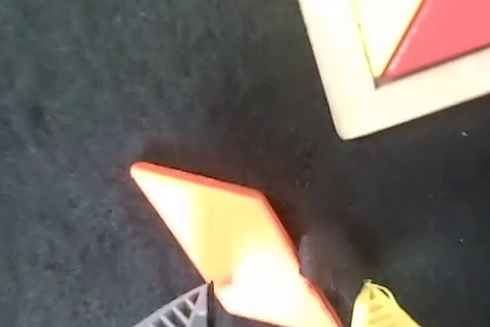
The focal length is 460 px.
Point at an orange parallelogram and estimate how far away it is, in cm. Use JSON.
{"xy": [224, 224], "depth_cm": 12.4}
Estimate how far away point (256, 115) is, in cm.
11.9
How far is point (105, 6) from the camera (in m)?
0.11
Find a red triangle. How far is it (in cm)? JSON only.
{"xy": [455, 21], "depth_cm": 10.7}
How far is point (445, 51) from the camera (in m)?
0.11
